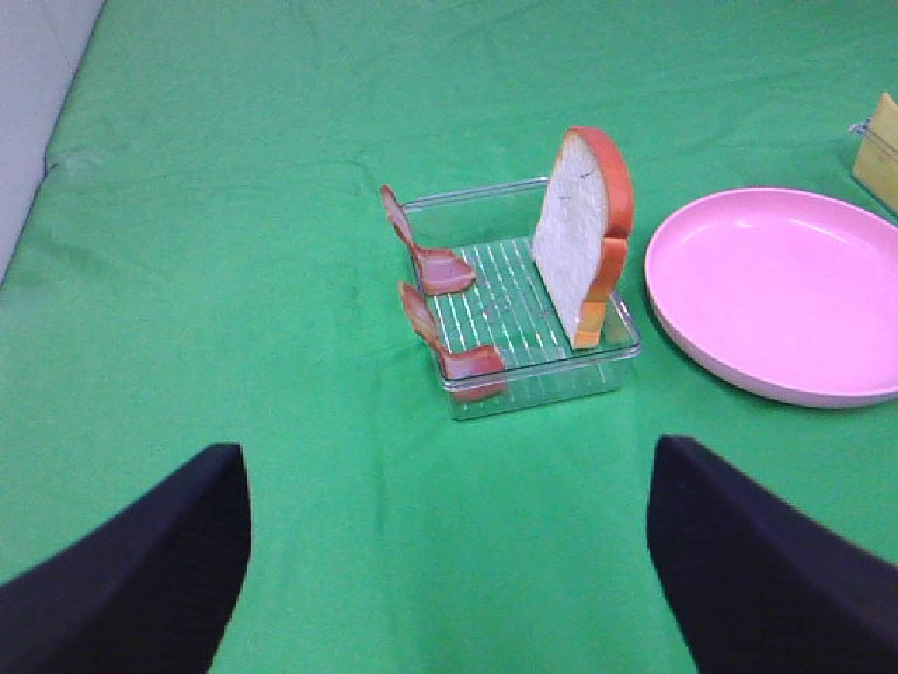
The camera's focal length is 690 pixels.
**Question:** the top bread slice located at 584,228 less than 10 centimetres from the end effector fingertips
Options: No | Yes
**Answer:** No

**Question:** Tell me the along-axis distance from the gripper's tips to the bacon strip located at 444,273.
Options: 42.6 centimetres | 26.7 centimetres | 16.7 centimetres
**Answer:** 42.6 centimetres

